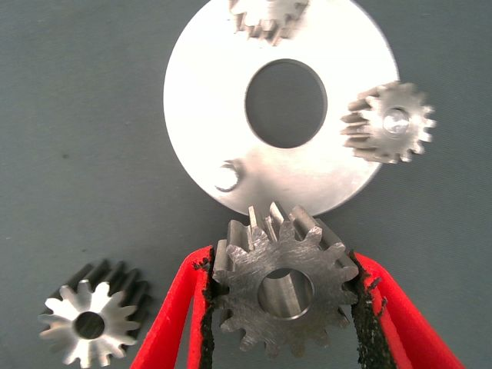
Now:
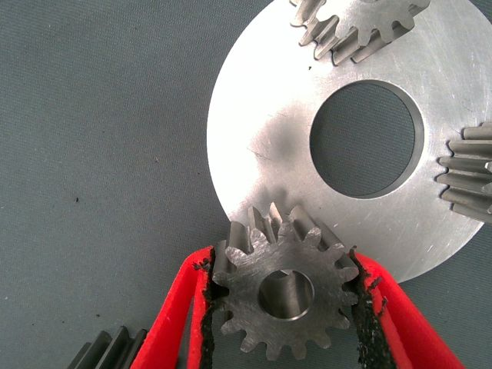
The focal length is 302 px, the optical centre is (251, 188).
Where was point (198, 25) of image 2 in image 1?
[156, 20]
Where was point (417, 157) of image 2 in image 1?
[324, 115]
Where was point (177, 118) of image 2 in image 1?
[142, 90]
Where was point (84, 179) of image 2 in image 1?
[71, 139]
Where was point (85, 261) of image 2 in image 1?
[73, 206]
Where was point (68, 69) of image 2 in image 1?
[56, 54]
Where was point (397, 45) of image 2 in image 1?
[302, 33]
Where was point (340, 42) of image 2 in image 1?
[255, 30]
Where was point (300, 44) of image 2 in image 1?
[233, 32]
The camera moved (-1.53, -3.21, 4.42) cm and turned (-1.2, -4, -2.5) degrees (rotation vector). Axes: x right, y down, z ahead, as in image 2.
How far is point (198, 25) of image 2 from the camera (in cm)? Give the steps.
Same point in image 1: (156, 20)
Lens distortion: small
With the camera's turn undone = (156, 20) rotated by (1.2, 4, 2.5) degrees = (185, 11)
Disparity in y = 11 − 25 = -14 px
Pixels from centre = 11 − 188 = -177 px
Depth = (focal length × move down − pixels from centre × move ahead) ÷ disparity = (302 × (-3.21) − (-177) × 4.42) ÷ (-14) = (-969.42 − (-782.34)) ÷ (-14) = -187.08 ÷ (-14) = 13.4 cm
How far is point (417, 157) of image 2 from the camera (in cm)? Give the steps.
Same point in image 1: (324, 115)
Lens distortion: small
With the camera's turn undone = (324, 115) rotated by (1.2, 4, 2.5) degrees = (351, 111)
Disparity in x = 351 − 417 = -66 px
Pixels from centre = 351 − 251 = 100 px
Depth = (focal length × move right − pixels from centre × move ahead) ÷ disparity = (302 × (-1.53) − 100 × 4.42) ÷ (-66) = (-462.06 − 442) ÷ (-66) = -904.06 ÷ (-66) = 13.7 cm
